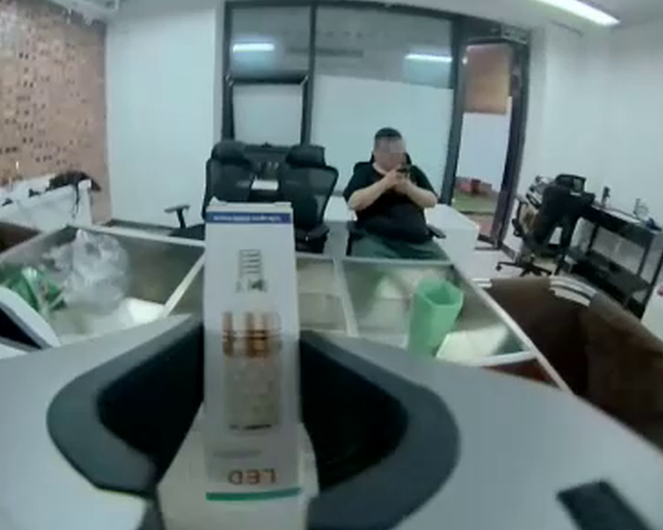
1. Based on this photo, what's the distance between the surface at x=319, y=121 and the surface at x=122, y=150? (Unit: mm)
2201
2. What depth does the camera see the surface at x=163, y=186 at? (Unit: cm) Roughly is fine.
243
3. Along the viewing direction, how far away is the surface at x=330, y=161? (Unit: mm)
2763
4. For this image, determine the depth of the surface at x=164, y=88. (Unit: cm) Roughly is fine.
194
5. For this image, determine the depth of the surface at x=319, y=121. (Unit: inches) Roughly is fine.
100
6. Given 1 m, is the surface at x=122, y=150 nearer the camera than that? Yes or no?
No.
